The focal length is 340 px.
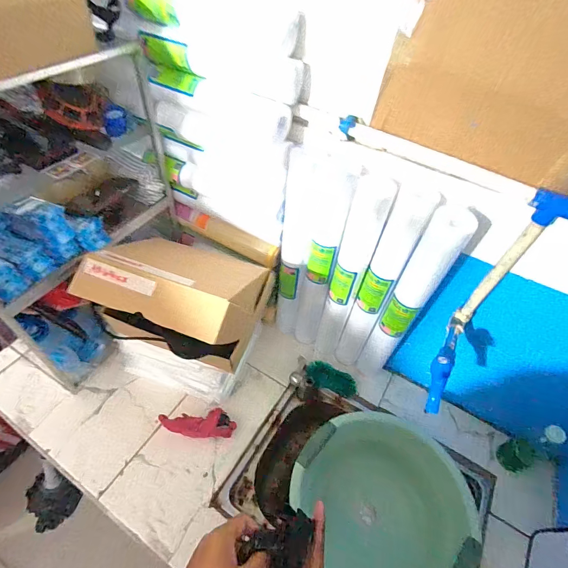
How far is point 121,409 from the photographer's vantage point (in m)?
0.77

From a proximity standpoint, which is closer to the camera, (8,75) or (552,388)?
(8,75)

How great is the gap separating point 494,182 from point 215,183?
51.0 cm

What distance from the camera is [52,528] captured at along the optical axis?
1276 mm

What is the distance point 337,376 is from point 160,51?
2.462 feet

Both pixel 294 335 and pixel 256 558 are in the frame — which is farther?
pixel 294 335

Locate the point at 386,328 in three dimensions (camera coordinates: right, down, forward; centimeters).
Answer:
(21.1, 9.1, 70.6)

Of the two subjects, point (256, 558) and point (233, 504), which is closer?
point (256, 558)

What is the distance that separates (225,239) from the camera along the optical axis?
2.728ft

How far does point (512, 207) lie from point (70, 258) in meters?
0.74

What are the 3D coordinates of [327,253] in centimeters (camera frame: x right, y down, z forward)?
(8.5, -6.0, 67.3)

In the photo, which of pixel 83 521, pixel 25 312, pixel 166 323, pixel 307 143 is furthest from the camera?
pixel 83 521

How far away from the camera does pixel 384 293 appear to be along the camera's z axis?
67.8cm

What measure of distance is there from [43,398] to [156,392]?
25.8 centimetres

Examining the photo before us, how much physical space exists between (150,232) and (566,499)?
1039mm

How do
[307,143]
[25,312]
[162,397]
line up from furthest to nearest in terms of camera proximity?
[162,397] > [25,312] > [307,143]

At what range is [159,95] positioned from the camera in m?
0.63

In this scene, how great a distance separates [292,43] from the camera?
0.52 meters

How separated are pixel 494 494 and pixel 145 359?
815mm

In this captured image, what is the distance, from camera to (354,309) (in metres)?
0.78

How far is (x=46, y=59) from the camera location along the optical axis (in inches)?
18.38

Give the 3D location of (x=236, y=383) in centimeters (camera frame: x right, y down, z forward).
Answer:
(-11.5, 24.2, 83.4)

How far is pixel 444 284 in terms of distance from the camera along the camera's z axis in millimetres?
665
